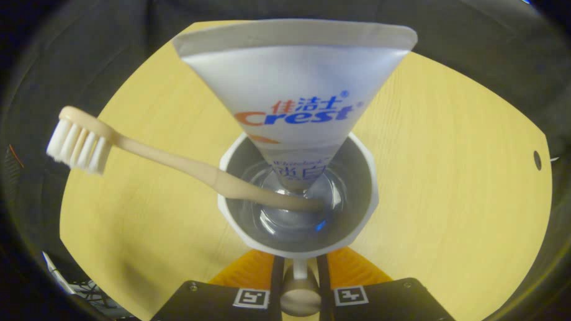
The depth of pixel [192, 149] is 0.231 m.
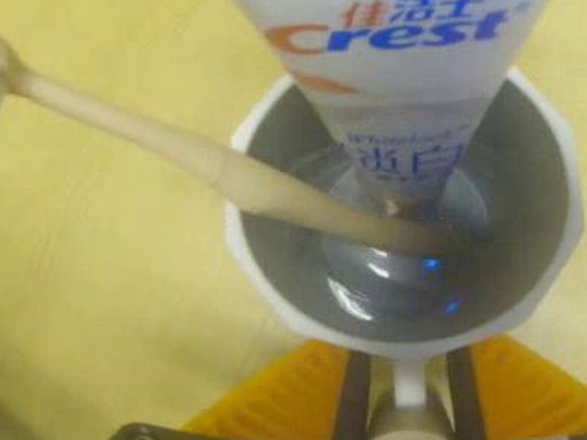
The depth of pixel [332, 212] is 0.113 m.
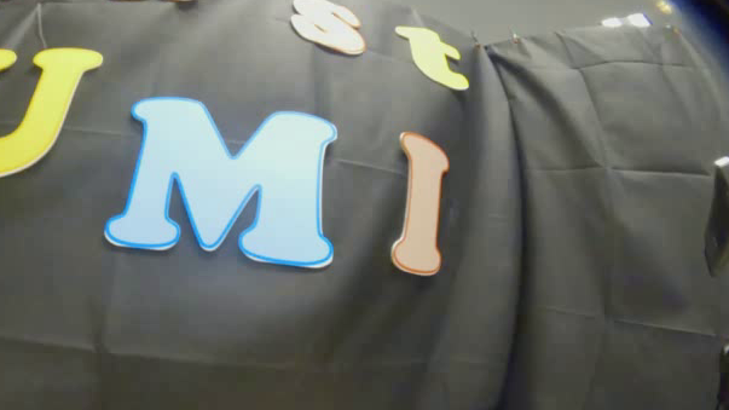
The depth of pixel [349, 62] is 0.989 m.
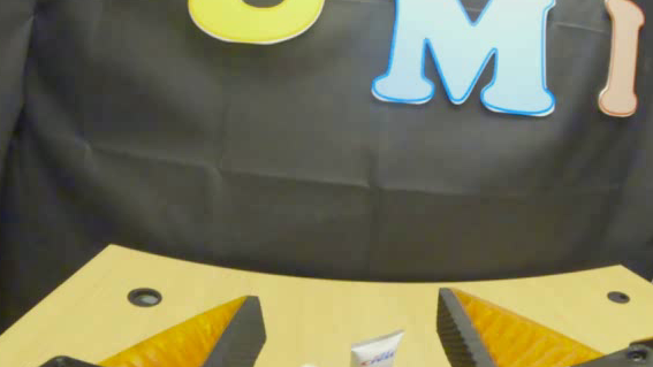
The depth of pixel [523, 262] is 0.822 m.
